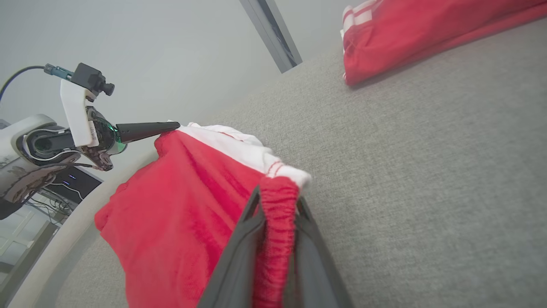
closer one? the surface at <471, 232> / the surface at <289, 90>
surface at <471, 232>
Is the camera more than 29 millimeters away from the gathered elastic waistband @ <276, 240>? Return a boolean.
True
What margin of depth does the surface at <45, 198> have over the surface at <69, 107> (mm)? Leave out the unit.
888
